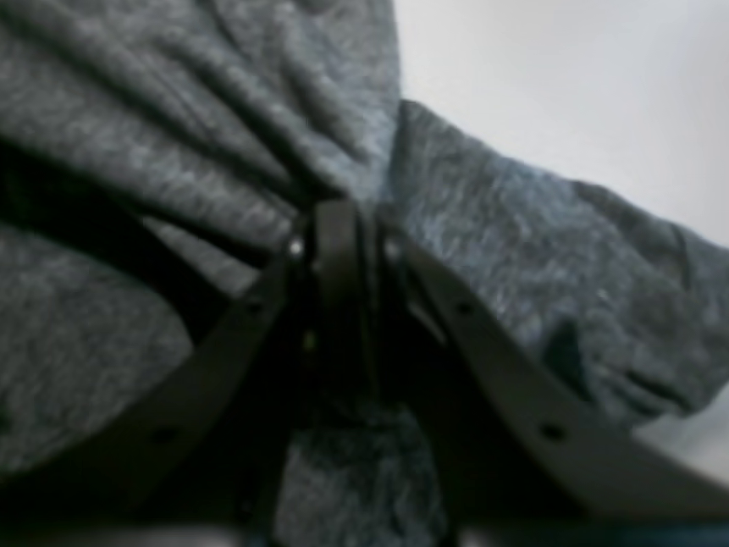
Find the distance between the spot at pixel x=410, y=61 and the camera. I need it in metres. No need to be exact. Tell me briefly. -> Somewhere near 0.18 m.
Not the pixel distance, the real one: how far is the spot at pixel x=410, y=61 from the spot at pixel x=146, y=473? I need it in metres. No need to be exact. Tell me briefly. -> Somewhere around 0.17 m.
What's the depth to the spot at pixel x=624, y=35? I need it in metres. No need to be exact. Tell me briefly. -> About 0.19 m.
How far back from the lens is the spot at pixel x=444, y=305? I need it in metres. No need to be exact. Tell me briefly. -> Maybe 0.09 m.
